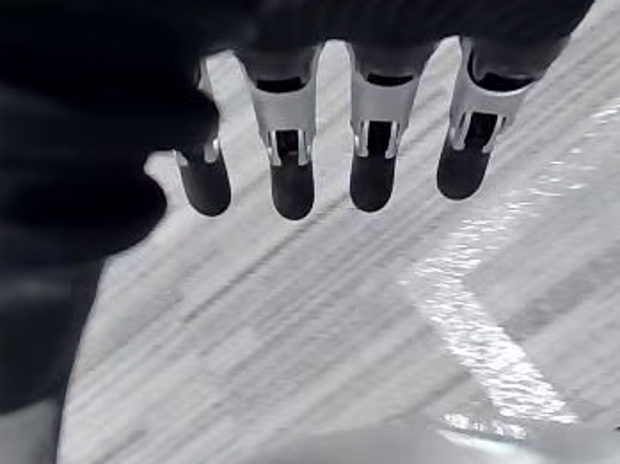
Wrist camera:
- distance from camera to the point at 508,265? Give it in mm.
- Around 605 mm.
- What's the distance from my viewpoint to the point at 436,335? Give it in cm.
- I'd estimate 59.8 cm.
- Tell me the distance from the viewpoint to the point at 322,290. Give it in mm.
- Around 646 mm.
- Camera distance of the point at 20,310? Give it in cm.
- I'd say 6.0 cm.
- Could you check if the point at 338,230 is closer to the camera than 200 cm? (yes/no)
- Yes.
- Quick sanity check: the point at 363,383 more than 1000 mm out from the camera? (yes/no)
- No.
